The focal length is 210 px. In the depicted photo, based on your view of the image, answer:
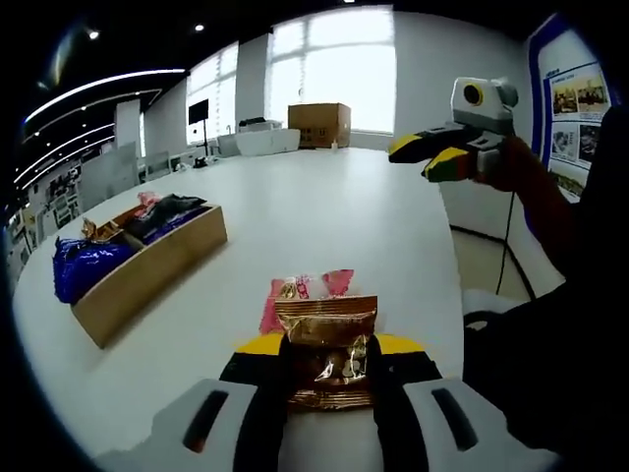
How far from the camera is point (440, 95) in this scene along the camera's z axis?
57.62 inches

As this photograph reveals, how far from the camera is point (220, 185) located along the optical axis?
0.480m

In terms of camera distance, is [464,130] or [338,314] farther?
[464,130]

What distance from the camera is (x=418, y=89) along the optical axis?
5.047 feet

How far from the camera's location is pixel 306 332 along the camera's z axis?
0.346ft

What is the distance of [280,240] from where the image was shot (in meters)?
0.240

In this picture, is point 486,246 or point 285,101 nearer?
point 486,246

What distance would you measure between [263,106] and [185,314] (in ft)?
9.699

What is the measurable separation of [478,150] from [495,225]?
2447 millimetres

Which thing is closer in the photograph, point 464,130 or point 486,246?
point 464,130

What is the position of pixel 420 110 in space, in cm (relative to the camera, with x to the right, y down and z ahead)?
(95.8, -130.3, 164.3)

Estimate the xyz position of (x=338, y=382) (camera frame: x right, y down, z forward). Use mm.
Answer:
(7, 75, 90)

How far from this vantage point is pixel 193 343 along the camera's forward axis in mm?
110

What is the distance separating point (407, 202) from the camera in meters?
0.381

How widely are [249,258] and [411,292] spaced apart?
0.532ft

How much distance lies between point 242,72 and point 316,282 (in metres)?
3.459

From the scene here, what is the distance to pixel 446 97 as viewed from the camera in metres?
1.445

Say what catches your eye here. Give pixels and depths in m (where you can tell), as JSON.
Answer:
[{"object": "brown nut packet", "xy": [327, 349], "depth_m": 0.102}, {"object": "pink candy packet", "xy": [300, 295]}, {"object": "table", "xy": [324, 211], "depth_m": 0.319}, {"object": "wooden tray", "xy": [147, 265]}]
